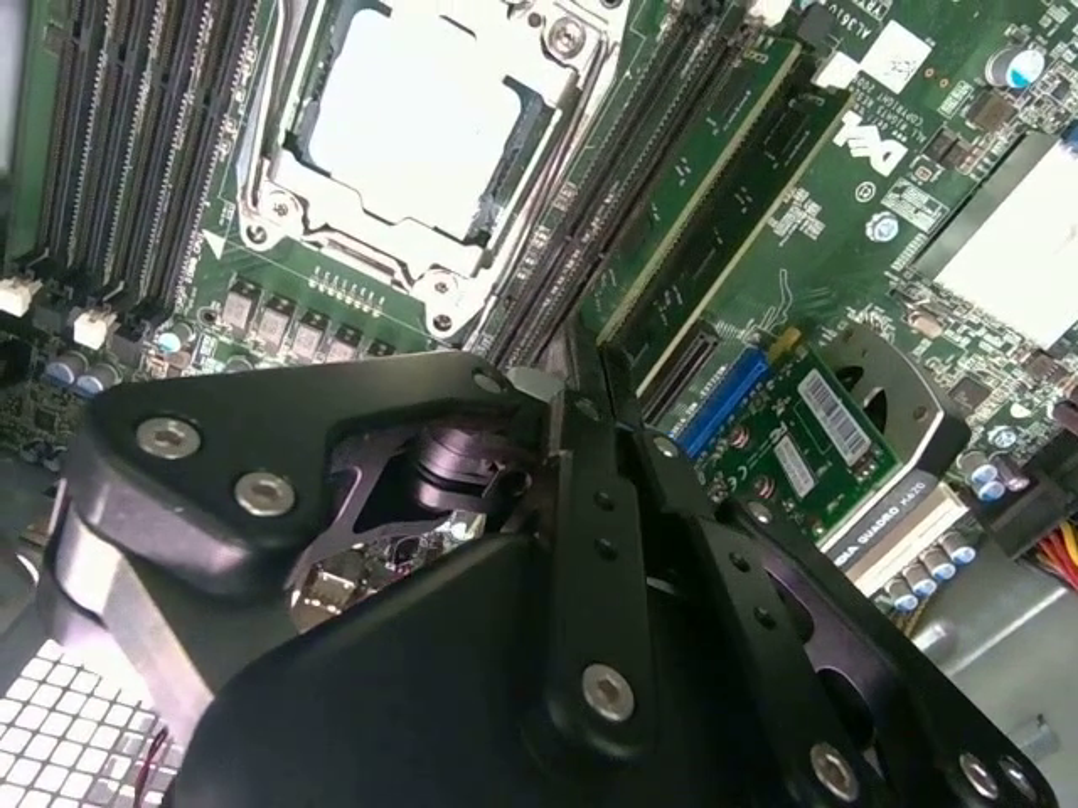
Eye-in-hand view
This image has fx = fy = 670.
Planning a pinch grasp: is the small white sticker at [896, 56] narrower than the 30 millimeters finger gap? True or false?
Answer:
True
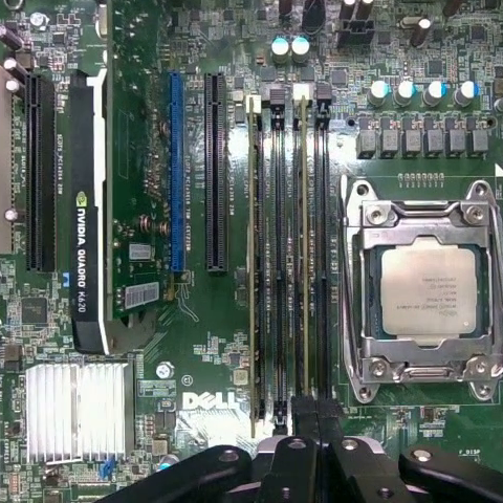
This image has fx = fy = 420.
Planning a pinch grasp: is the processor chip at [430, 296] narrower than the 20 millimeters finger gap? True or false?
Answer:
False
